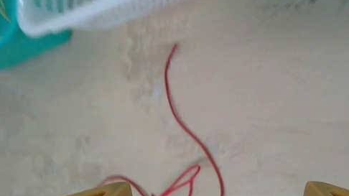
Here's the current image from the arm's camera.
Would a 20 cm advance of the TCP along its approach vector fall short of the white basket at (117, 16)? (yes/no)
Yes
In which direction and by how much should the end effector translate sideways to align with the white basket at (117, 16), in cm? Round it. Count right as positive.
-13
